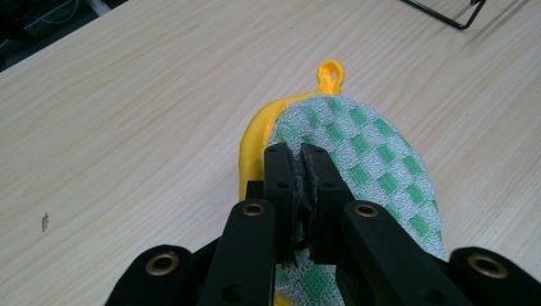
The estimated depth of the checked cloth at x=373, y=162 from the camera is 5.7 inches.
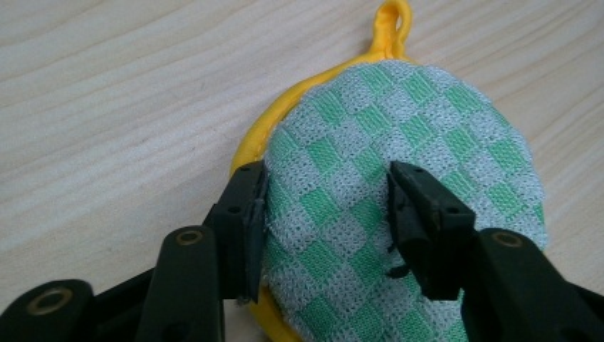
The estimated depth of the green-and-white checked dome at x=428, y=121 from the camera is 4.3 inches.
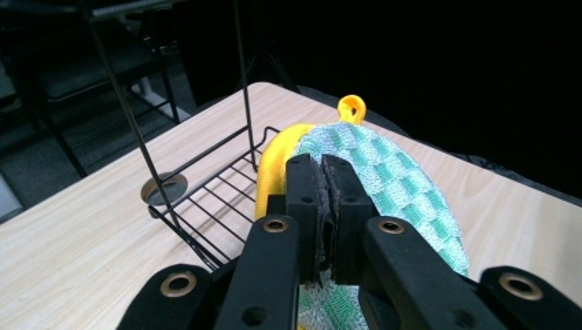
The estimated depth of the point at x=109, y=112 from the camera is 60.3 inches.
